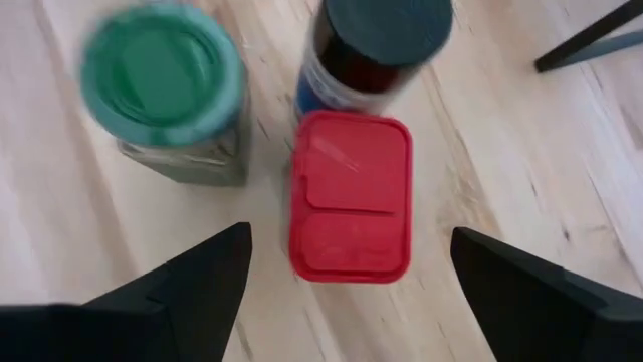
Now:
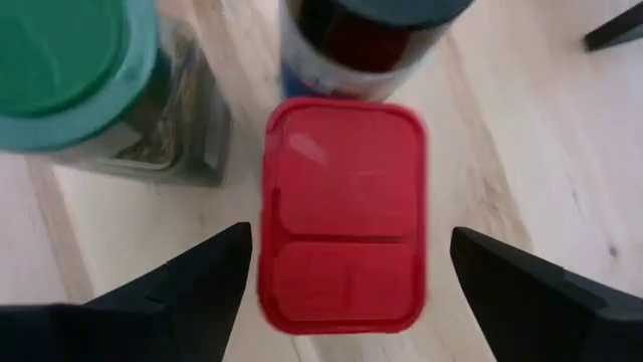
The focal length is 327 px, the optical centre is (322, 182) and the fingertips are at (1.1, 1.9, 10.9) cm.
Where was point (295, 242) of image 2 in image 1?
[317, 213]
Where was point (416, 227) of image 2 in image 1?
[404, 206]
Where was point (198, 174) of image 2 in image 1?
[237, 172]
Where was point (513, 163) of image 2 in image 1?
[484, 164]
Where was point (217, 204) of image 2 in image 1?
[239, 200]
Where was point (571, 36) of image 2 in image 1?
[524, 60]
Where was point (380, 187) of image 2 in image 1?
[379, 175]
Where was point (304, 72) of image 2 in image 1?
[323, 92]
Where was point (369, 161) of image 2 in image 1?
[371, 157]
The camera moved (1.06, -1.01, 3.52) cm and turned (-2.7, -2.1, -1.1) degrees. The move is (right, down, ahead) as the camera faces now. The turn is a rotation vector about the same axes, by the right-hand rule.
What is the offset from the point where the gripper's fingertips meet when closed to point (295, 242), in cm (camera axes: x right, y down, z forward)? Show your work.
Same point in image 1: (317, 213)
Lens distortion: small
Corrected for the turn = (317, 213) rotated by (2.7, 2.1, 1.1) degrees = (329, 198)
Parallax in y = 198 − 242 = -44 px
Pixels from centre = 198 − 182 = 16 px
Depth = (focal length × move down − pixels from centre × move ahead) ÷ parallax = (327 × (-1.01) − 16 × 3.52) ÷ (-44) = (-330.27 − 56.32) ÷ (-44) = -386.59 ÷ (-44) = 8.8 cm
Right of the camera = (x − centre x) × depth ÷ focal length = (295 − 322) × 8.8 ÷ 327 = -0.7 cm
Down from the camera = (y − centre y) × depth ÷ focal length = (242 − 182) × 8.8 ÷ 327 = 1.6 cm
From the fingertips = (right, down, depth) − fingertips = (-0.7, 1.6, 8.8) − (1.1, 1.9, 10.9) = (-1.8, -0.3, -2.1) cm
Is that point where the fingertips would close? yes
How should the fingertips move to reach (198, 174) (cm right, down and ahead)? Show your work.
Same point in image 1: (237, 172)
Lens distortion: small
Corrected for the turn = (237, 172) rotated by (2.7, 2.1, 1.1) degrees = (250, 155)
Parallax in x = 250 − 198 = 52 px
Pixels from centre = 250 − 322 = -72 px
Depth = (focal length × move right − pixels from centre × move ahead) ÷ parallax = (327 × 1.06 − (-72) × 3.52) ÷ 52 = (346.62 − (-253.44)) ÷ 52 = 600.06 ÷ 52 = 11.5 cm
Right of the camera = (x − centre x) × depth ÷ focal length = (198 − 322) × 11.5 ÷ 327 = -4.4 cm
Down from the camera = (y − centre y) × depth ÷ focal length = (174 − 182) × 11.5 ÷ 327 = -0.3 cm
From the fingertips = (right, down, depth) − fingertips = (-4.4, -0.3, 11.5) − (1.1, 1.9, 10.9) = (-5.5, -2.2, 0.6) cm
Is that point where the fingertips would close? no
